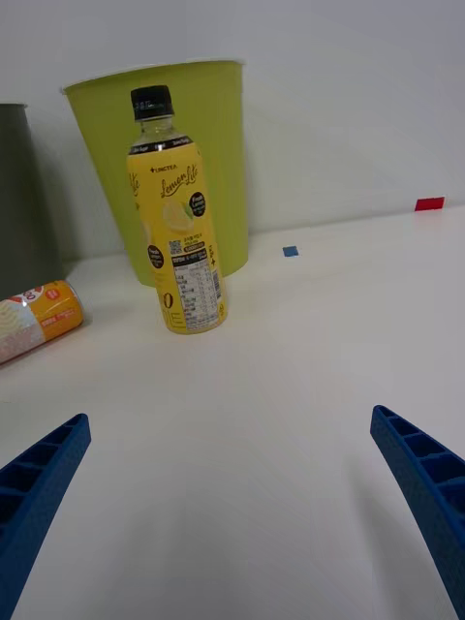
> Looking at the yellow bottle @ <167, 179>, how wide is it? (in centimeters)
5.8
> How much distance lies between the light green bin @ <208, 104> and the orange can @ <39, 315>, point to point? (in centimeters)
26.6
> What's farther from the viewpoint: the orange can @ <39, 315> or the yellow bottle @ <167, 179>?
orange can
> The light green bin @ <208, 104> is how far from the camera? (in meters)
0.377
